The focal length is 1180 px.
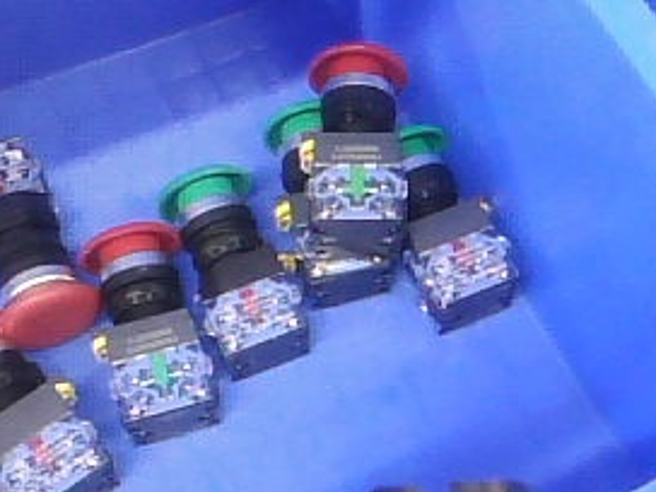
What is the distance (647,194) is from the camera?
34.9cm

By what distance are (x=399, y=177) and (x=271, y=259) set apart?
0.058 metres

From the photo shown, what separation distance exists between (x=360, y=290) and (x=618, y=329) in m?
0.108

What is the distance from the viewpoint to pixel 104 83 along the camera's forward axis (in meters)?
0.525

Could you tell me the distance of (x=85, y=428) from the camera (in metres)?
0.418

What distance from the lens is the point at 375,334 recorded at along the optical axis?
46.2cm

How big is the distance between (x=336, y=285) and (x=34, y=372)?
0.113m

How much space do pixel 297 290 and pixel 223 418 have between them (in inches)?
2.19

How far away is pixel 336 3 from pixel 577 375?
0.205 m

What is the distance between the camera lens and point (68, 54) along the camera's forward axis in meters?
0.518

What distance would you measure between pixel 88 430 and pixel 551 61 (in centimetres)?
20.1

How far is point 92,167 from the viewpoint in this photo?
1.654 ft

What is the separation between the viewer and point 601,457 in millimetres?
434

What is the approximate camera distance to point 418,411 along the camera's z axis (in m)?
0.447

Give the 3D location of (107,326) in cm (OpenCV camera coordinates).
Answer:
(-8.3, 3.1, 45.8)

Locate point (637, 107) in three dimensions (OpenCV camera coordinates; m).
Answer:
(0.089, -0.040, 0.336)

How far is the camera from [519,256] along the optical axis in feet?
1.503

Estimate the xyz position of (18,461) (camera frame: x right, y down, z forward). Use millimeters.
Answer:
(-104, 73, 411)
